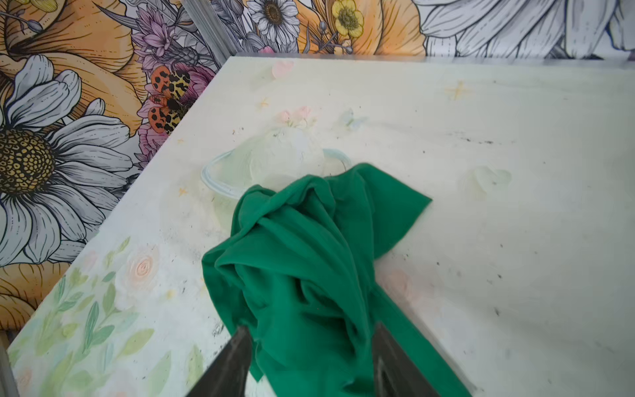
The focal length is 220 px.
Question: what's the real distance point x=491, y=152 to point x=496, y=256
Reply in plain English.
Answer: Around 117 mm.

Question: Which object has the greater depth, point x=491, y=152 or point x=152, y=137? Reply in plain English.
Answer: Point x=152, y=137 is farther.

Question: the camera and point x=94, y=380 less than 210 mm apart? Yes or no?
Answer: no

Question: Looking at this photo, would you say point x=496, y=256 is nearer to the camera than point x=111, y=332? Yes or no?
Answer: yes

